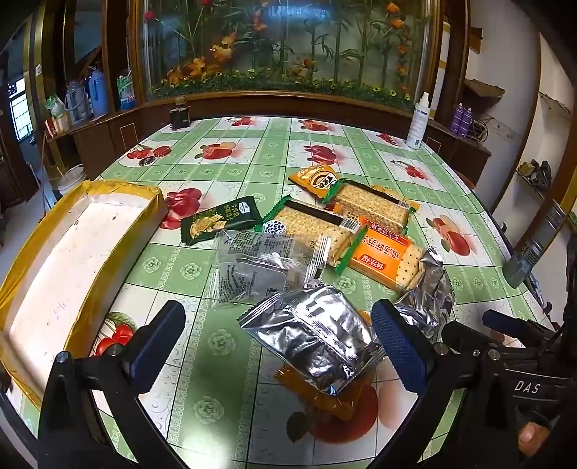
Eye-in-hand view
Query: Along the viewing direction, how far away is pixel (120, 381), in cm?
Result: Depth: 5 centimeters.
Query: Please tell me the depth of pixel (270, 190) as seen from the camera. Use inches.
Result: Looks like 12 inches.
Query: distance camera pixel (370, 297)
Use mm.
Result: Approximately 193 millimeters.
